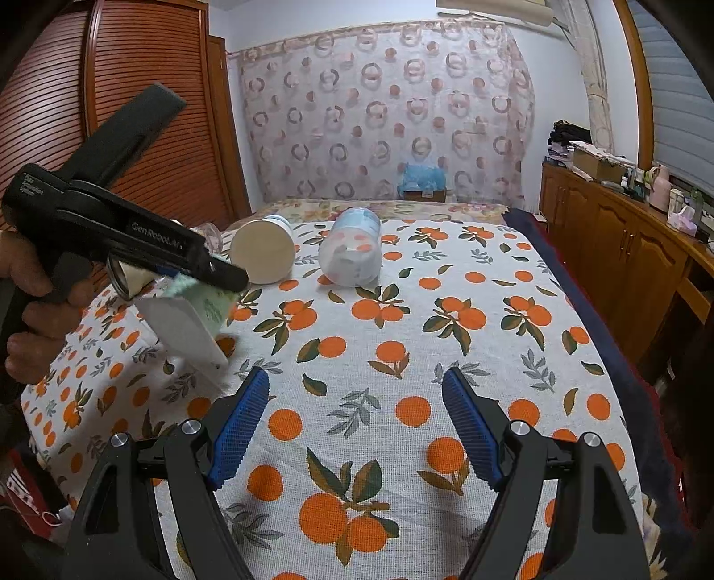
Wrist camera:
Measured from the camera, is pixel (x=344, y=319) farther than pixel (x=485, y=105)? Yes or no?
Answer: no
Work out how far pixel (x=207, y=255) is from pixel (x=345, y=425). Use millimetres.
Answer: 131 millimeters
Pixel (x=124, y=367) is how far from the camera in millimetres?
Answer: 193 millimeters
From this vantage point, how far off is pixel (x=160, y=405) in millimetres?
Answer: 160 millimeters
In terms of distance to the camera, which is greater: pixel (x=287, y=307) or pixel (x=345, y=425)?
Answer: pixel (x=287, y=307)
